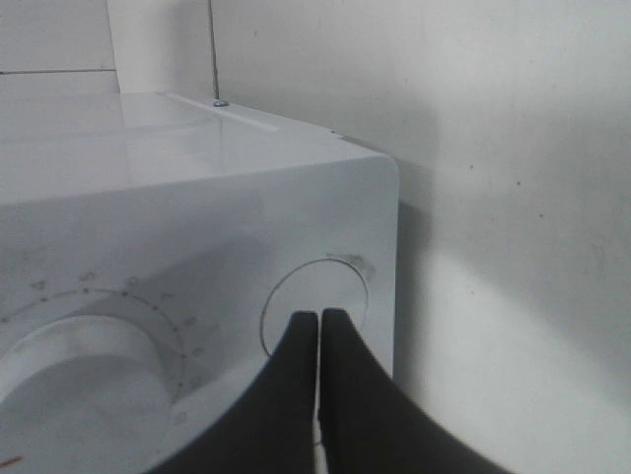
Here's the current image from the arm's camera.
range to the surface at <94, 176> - 12.2 cm
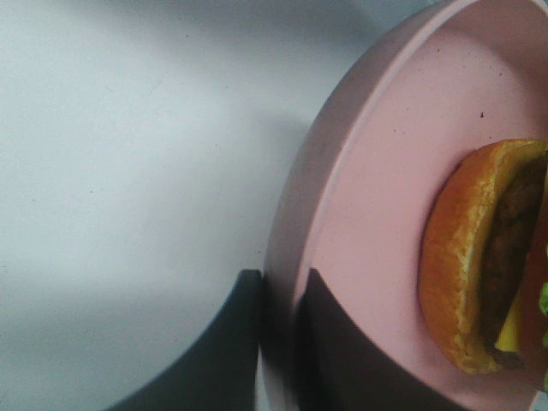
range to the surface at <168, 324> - 23.9 cm
